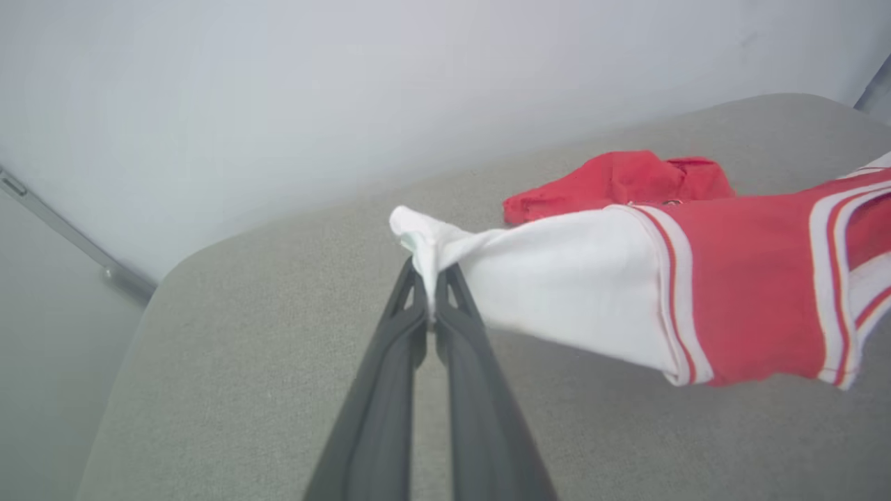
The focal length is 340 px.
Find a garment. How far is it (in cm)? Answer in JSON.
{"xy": [623, 176], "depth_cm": 38.5}
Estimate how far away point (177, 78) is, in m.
0.49
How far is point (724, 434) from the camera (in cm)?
24.0
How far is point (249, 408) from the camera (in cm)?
30.3
